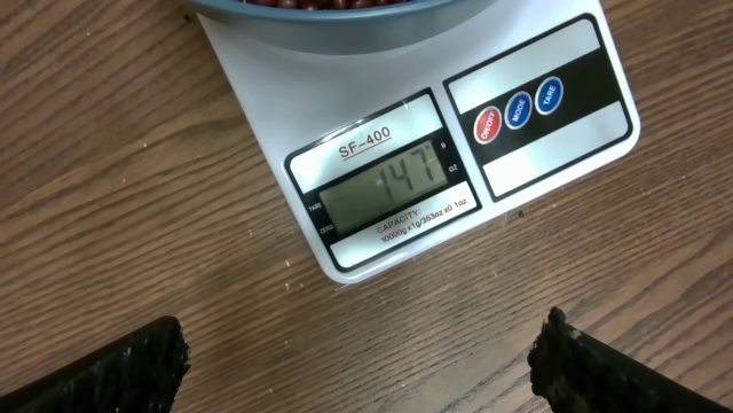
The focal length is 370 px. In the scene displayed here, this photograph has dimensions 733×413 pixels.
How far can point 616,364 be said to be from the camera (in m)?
0.071

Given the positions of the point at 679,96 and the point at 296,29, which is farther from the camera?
the point at 679,96

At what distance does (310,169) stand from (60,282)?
0.135 metres

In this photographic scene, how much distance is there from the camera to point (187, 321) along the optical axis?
17.6 cm

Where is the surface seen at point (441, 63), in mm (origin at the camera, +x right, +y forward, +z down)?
(30, 153, -59)

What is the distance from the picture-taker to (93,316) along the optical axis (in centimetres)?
17.6

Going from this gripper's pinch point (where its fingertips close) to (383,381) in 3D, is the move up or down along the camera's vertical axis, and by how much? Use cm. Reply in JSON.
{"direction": "down", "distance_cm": 4.9}

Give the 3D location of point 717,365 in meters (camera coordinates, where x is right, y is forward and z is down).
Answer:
(0.167, 0.177, 0.075)

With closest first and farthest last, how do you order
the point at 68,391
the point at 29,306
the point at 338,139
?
the point at 68,391 → the point at 338,139 → the point at 29,306

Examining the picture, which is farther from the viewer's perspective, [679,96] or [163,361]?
[679,96]

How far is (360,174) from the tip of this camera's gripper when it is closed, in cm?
7.8

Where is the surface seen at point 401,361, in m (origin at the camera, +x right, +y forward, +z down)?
(0.016, 0.177, 0.073)

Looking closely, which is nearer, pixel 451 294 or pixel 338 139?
pixel 338 139

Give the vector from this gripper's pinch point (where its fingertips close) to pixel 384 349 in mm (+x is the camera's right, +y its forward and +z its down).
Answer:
(8, 82, 34)

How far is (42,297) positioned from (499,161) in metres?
0.222

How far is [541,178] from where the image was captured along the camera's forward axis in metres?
0.161

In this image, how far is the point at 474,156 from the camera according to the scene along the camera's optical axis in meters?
0.158

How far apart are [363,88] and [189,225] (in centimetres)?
10.3

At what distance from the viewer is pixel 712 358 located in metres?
0.177

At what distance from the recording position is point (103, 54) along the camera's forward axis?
0.174m

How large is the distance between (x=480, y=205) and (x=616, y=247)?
0.244ft

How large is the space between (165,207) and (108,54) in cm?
7.7

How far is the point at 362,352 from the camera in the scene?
177 mm

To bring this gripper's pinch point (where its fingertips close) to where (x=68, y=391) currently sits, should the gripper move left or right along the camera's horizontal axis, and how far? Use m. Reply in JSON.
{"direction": "left", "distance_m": 0.048}

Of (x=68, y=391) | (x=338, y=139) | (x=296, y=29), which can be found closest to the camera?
(x=68, y=391)

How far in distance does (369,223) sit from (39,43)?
177 millimetres

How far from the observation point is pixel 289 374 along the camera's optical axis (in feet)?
0.580
